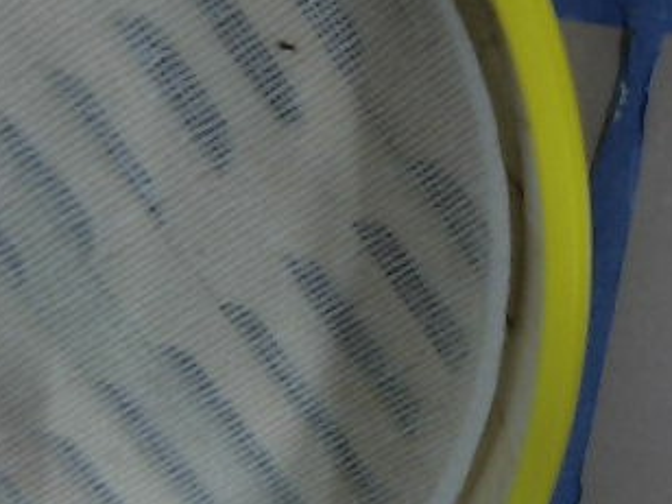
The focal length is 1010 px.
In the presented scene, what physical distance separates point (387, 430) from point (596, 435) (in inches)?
2.06

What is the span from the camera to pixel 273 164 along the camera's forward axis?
0.577 ft

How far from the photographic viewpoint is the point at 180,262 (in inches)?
7.13

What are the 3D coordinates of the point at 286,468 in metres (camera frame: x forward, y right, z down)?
(0.188, -0.009, 0.040)

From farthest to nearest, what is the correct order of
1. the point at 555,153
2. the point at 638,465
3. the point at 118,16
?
1. the point at 638,465
2. the point at 118,16
3. the point at 555,153

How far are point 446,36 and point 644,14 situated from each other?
4.8cm

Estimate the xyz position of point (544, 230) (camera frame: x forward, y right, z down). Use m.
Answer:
(0.150, 0.031, -0.003)

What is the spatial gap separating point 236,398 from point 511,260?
0.184ft

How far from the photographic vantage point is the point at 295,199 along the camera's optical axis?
0.581 ft

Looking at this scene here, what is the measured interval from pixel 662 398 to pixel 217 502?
9.4cm

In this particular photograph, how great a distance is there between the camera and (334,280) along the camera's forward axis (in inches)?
7.08

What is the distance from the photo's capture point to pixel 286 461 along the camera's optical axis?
0.19 m

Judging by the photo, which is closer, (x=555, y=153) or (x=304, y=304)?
(x=555, y=153)

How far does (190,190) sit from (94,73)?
2.6 centimetres

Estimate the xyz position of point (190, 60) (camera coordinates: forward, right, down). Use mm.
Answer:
(173, -25, -33)

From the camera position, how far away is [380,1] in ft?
0.55

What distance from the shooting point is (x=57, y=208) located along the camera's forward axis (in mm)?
180

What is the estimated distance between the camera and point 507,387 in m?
0.17

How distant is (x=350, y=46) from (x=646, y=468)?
11.1cm

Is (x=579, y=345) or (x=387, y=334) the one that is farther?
(x=387, y=334)

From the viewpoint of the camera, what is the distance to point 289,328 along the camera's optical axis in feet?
0.60

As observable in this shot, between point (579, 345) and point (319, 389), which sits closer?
point (579, 345)

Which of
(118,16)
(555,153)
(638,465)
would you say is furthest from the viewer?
(638,465)
